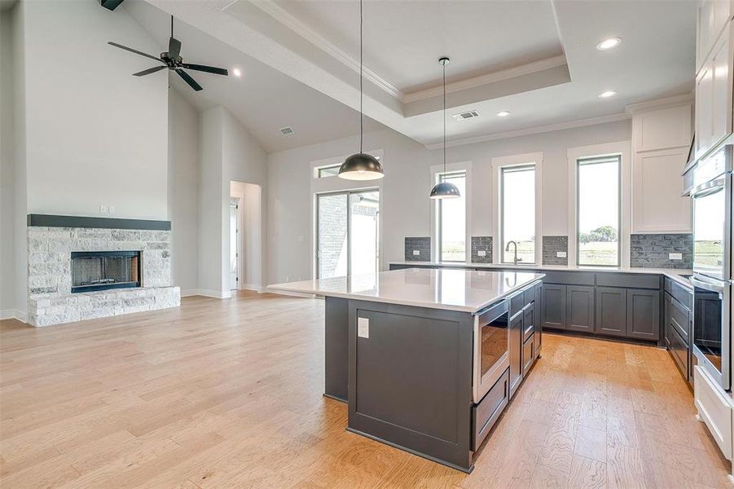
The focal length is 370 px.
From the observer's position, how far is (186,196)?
7.84 m

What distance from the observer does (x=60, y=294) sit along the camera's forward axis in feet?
17.9

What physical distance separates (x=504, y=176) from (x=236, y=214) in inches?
253

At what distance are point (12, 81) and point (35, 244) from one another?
8.30ft

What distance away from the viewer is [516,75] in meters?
4.26

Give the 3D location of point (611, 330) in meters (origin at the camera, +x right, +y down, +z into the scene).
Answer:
(2.94, 1.03, 4.44)

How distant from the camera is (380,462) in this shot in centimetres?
202

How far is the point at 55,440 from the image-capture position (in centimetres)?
221

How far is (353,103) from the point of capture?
4.61 meters

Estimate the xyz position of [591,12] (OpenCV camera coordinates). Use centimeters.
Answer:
(167, -173, 275)

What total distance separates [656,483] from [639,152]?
4009mm

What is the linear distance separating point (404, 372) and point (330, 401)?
0.94 m

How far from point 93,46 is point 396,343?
6.81 m

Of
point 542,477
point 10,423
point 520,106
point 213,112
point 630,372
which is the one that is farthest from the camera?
point 213,112

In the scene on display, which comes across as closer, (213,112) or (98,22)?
(98,22)

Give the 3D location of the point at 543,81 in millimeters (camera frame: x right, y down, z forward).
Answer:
(1959, -1810, 4086)

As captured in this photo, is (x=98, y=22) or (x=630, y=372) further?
(x=98, y=22)

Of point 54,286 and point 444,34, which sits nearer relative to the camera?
point 444,34

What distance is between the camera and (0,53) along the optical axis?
545 cm

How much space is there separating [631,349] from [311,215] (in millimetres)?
5805

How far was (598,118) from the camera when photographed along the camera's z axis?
4.96 meters

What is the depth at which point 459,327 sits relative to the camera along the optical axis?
195cm

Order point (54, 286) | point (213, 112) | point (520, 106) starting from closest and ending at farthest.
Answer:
point (520, 106), point (54, 286), point (213, 112)
